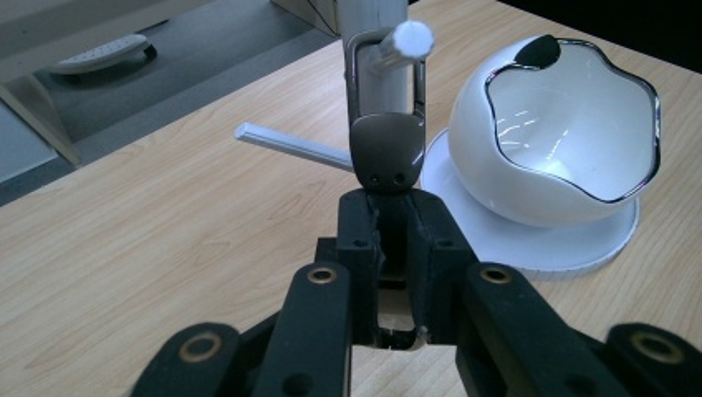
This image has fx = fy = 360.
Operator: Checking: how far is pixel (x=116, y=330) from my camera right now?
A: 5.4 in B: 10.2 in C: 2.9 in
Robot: B: 10.2 in
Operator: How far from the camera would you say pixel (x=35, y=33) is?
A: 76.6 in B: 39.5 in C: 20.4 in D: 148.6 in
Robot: B: 39.5 in
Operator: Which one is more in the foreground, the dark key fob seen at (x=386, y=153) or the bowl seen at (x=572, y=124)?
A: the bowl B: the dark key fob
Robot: B: the dark key fob
